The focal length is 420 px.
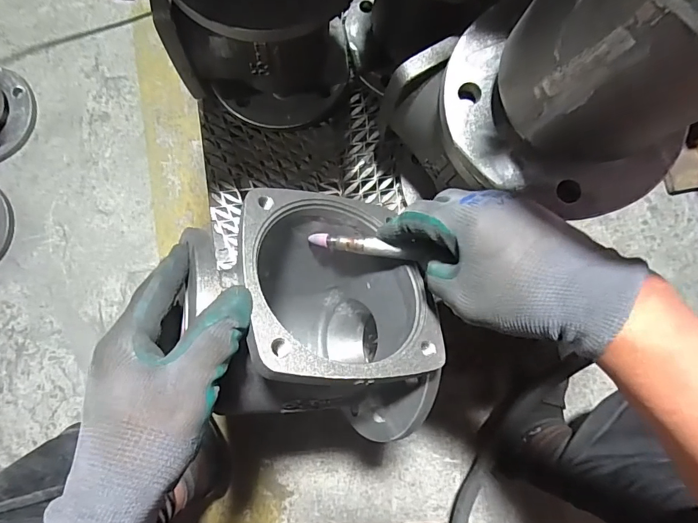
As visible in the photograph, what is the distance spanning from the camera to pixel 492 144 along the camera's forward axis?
0.328m

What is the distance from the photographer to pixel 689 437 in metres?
0.227

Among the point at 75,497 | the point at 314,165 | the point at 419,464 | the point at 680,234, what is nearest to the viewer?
the point at 75,497

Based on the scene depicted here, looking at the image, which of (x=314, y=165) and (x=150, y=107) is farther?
(x=150, y=107)

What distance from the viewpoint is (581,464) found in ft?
1.760

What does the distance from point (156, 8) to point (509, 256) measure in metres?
0.347

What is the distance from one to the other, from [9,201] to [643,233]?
1140 millimetres

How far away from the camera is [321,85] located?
511mm

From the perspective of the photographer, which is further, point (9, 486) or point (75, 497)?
point (9, 486)

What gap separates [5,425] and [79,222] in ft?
1.268

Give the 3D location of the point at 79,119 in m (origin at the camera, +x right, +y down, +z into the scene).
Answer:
(-0.504, -0.265, 0.738)

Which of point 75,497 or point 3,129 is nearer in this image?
point 75,497

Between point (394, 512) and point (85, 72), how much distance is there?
958mm

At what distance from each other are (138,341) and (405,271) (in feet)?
0.702

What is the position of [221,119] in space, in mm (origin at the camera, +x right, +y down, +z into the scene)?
(-166, -184, 527)

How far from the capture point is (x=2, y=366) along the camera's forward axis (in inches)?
27.56

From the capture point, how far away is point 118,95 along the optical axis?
0.744 metres

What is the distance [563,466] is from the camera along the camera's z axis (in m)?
0.566

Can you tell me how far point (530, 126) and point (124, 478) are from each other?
1.042 feet

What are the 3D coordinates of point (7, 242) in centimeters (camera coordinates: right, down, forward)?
(-62.4, -3.6, 71.0)

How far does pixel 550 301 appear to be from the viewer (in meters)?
0.246

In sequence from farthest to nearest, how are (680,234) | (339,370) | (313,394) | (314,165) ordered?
(680,234) > (314,165) > (313,394) > (339,370)

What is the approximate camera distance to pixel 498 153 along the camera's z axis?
1.072ft
